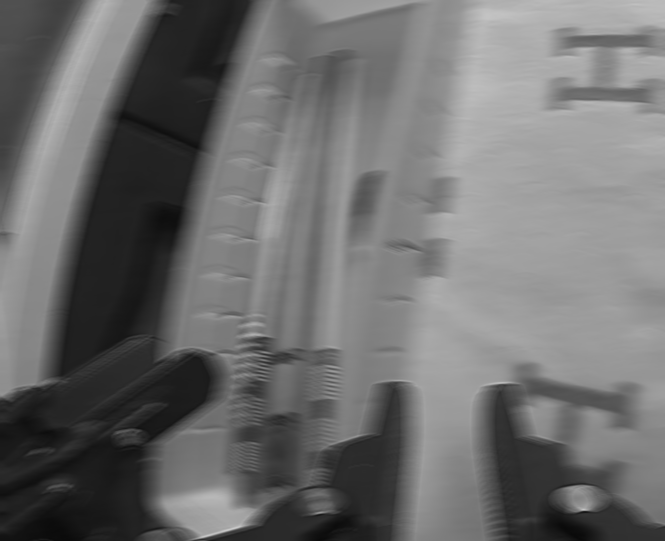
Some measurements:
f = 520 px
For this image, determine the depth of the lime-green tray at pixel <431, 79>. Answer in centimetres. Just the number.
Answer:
20.2
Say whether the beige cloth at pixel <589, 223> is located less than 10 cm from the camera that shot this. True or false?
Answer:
False.
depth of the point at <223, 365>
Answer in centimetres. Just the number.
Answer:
27.1
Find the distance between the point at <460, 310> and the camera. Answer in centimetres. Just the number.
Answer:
20.4
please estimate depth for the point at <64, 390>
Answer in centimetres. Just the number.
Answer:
18.0
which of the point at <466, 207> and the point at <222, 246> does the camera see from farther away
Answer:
point at <222, 246>
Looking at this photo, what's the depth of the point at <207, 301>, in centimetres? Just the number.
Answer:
26.3
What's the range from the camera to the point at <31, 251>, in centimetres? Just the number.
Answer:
31.2
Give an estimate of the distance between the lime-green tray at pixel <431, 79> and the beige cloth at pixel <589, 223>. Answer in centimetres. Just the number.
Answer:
8.8
